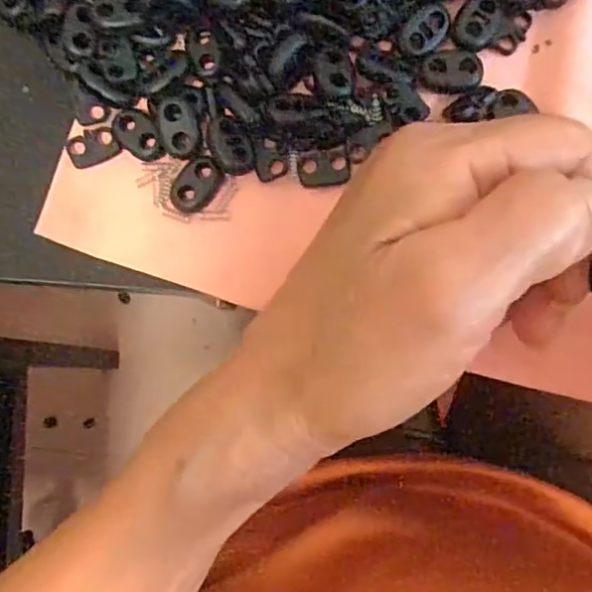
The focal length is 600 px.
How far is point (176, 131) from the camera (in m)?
0.212
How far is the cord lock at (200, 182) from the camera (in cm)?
21.5
